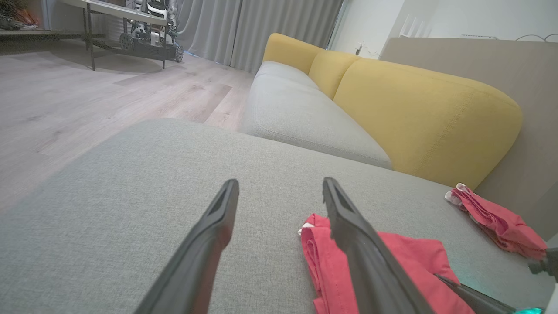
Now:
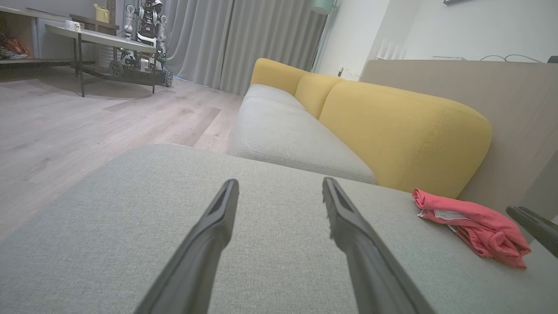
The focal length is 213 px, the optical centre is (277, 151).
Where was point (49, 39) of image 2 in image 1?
[58, 9]
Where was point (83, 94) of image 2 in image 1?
[93, 67]
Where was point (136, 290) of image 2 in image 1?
[140, 270]
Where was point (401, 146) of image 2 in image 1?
[421, 130]
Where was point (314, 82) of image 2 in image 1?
[329, 60]
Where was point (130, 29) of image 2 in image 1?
[140, 0]
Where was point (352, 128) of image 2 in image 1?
[368, 110]
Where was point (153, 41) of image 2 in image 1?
[163, 13]
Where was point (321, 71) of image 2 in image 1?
[337, 48]
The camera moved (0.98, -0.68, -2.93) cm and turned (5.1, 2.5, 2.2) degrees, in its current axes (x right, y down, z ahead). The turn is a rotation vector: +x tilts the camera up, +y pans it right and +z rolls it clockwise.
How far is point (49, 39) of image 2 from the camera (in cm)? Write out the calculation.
In image 1: (58, 9)
Lens distortion: too large to triangulate
Estimated depth ≈ 171.5 cm
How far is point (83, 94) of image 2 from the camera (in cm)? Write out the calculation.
In image 1: (93, 67)
Lens distortion: too large to triangulate
Estimated depth ≈ 164.1 cm
